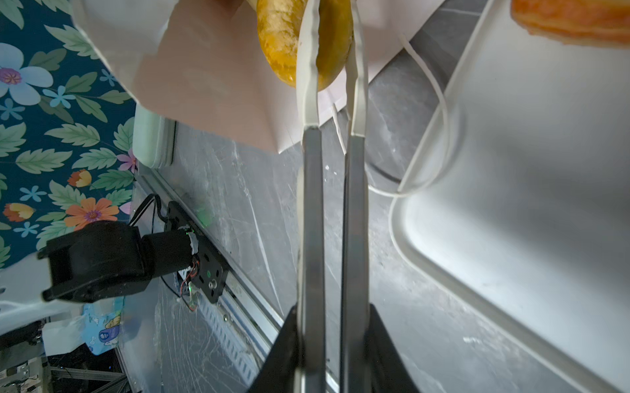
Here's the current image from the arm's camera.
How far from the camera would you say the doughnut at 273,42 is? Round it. 13 cm
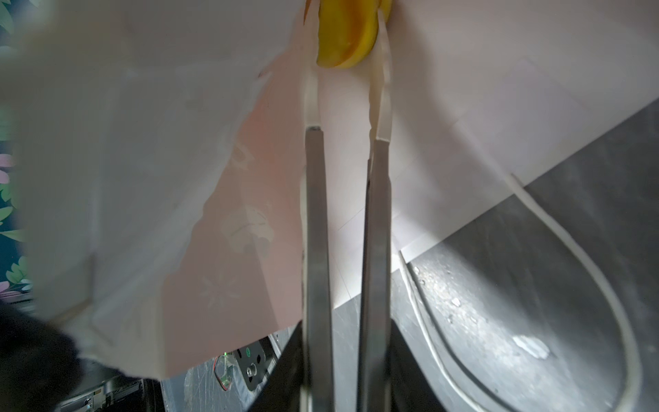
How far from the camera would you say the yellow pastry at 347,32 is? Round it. 13 cm
